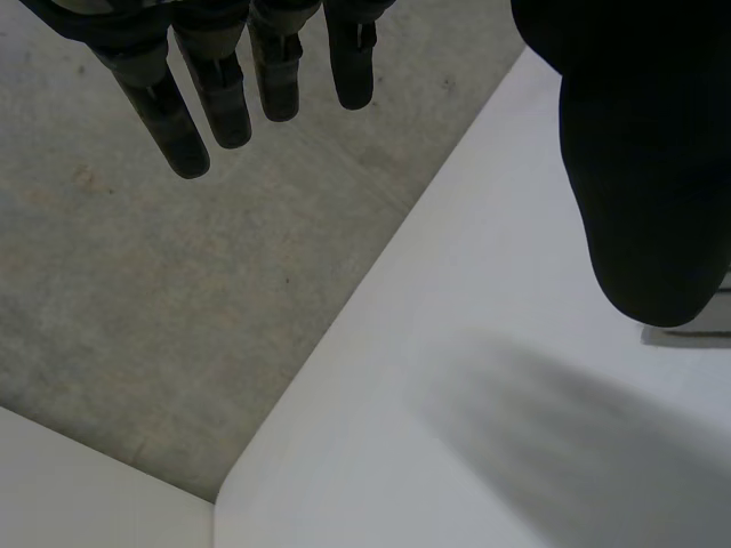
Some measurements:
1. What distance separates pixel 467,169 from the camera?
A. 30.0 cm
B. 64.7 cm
B
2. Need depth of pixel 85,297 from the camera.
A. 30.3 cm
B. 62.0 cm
B
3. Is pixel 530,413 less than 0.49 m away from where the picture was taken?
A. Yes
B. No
A
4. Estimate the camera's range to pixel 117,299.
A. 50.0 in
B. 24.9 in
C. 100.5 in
B
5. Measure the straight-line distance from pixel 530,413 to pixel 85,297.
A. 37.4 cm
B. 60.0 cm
B
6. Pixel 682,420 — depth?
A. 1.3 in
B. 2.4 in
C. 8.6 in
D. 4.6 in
C
